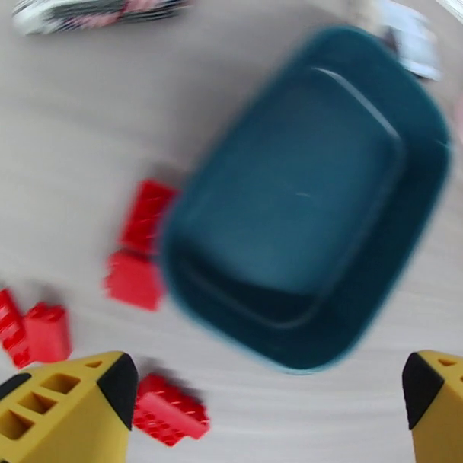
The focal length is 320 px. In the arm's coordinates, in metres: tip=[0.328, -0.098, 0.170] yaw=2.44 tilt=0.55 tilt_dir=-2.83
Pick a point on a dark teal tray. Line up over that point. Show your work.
Dark teal tray: pixel (291, 237)
Spot straight below the gripper: (198, 285)
Error right in the picture ≈ 0.078 m
Error up in the picture ≈ 0.035 m
Picture right, in the arm's axes = (cos(yaw), sin(yaw)) = (cos(2.44), sin(2.44)) = (-0.764, 0.645)
Picture up, in the arm's axes = (-sin(yaw), cos(yaw)) = (-0.645, -0.764)
Move = error right × picture right + error up × picture up = 0.078 × (-0.764, 0.645) + 0.035 × (-0.645, -0.764) = (-0.082, 0.024) m
Target = tip + move = (0.328, -0.098) + (-0.082, 0.024) = (0.246, -0.074) m
Distance to move = √((-0.082)² + 0.024²) = 0.085 m
Lined up before the move (within 0.02 m)? 0.085 ≥ 0.02, so no
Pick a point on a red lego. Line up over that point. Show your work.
Red lego: pixel (170, 415)
Spot straight below the gripper: (198, 285)
Error right in the picture ≈ -0.032 m
Error up in the picture ≈ -0.105 m
Picture right, in the arm's axes = (cos(yaw), sin(yaw)) = (cos(2.44), sin(2.44)) = (-0.764, 0.645)
Picture up, in the arm's axes = (-sin(yaw), cos(yaw)) = (-0.645, -0.764)
Move = error right × picture right + error up × picture up = -0.032 × (-0.764, 0.645) + (-0.105) × (-0.645, -0.764) = (0.092, 0.060) m
Target = tip + move = (0.328, -0.098) + (0.092, 0.060) = (0.420, -0.038) m
Distance to move = √(0.092² + 0.060²) = 0.110 m
Lined up before the move (within 0.02 m)? 0.110 ≥ 0.02, so no
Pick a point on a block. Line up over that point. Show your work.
Block: pixel (153, 196)
Spot straight below the gripper: (198, 285)
Error right in the picture ≈ -0.033 m
Error up in the picture ≈ 0.065 m
Picture right, in the arm's axes = (cos(yaw), sin(yaw)) = (cos(2.44), sin(2.44)) = (-0.764, 0.645)
Picture up, in the arm's axes = (-sin(yaw), cos(yaw)) = (-0.645, -0.764)
Move = error right × picture right + error up × picture up = -0.033 × (-0.764, 0.645) + 0.065 × (-0.645, -0.764) = (-0.017, -0.071) m
Target = tip + move = (0.328, -0.098) + (-0.017, -0.071) = (0.311, -0.169) m
Distance to move = √((-0.017)² + (-0.071)²) = 0.073 m
Lined up before the move (within 0.02 m)? 0.073 ≥ 0.02, so no
